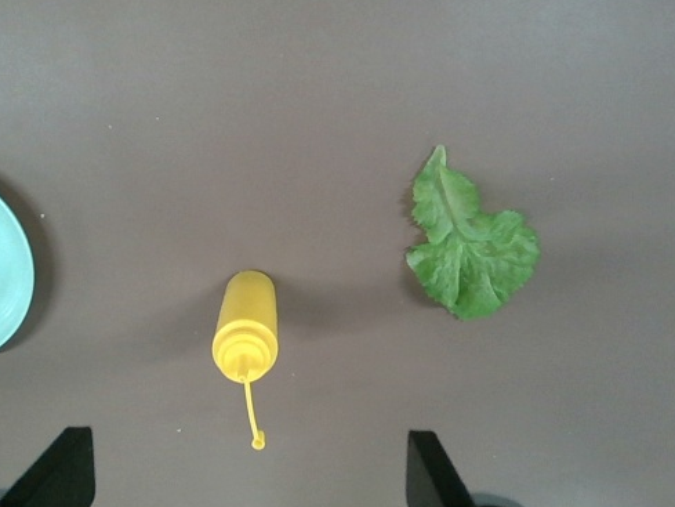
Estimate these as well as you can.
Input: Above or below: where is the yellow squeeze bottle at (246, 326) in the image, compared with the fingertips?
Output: above
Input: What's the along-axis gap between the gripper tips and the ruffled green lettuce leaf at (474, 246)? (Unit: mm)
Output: 348 millimeters
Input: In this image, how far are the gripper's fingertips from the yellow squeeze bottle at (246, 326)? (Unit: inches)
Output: 8.7 inches
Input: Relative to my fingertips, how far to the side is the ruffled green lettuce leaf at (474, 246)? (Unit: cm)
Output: 18.9 centimeters right
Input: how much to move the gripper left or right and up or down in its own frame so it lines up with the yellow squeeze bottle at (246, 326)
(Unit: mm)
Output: 19 millimeters left; 22 millimeters down
